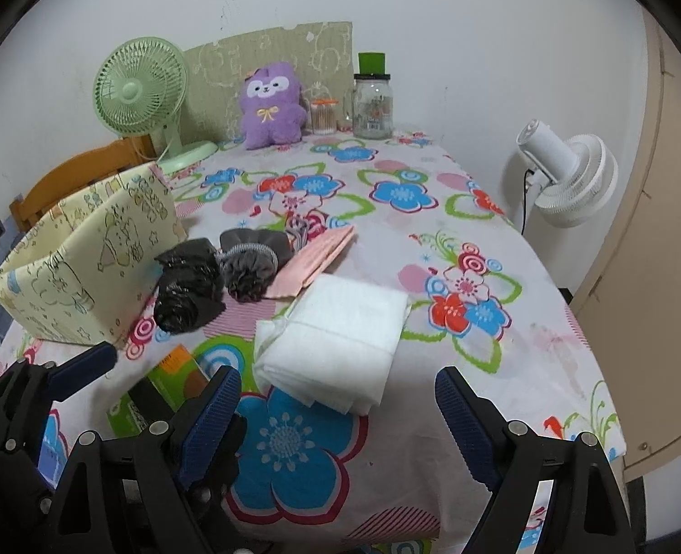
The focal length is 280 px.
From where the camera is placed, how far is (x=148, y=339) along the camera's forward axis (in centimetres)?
18.0

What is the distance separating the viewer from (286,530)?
0.301 feet

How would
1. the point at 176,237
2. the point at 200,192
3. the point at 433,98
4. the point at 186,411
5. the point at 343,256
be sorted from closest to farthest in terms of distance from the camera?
the point at 186,411 < the point at 343,256 < the point at 176,237 < the point at 200,192 < the point at 433,98

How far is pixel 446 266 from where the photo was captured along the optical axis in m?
0.227

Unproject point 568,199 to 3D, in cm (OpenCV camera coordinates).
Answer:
(52.8, -19.0, 47.1)

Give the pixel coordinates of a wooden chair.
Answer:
(76, 173)

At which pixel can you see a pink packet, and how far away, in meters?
[314, 262], 0.205 meters

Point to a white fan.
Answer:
[566, 173]

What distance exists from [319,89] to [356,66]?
0.108m

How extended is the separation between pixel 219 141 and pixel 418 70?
540mm

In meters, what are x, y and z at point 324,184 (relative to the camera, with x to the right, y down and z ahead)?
(-0.020, -0.121, 0.354)

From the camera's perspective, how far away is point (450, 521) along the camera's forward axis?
89 millimetres

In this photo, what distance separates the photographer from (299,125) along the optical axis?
20.47 inches

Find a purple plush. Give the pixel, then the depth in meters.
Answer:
(273, 104), 0.482 meters

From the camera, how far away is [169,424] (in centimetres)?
6.8

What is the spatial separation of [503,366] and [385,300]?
0.091m

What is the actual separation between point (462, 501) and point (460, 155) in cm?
78.0

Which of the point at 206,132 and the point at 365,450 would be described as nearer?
the point at 365,450

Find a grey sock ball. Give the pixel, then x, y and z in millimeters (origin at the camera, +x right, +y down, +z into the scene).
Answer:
[250,260], at (-64, -12, 192)

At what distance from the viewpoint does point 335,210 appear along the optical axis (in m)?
0.302

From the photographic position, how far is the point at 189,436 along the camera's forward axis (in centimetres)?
6.5

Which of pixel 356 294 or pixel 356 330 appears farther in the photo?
pixel 356 294

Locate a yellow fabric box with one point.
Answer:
(90, 264)
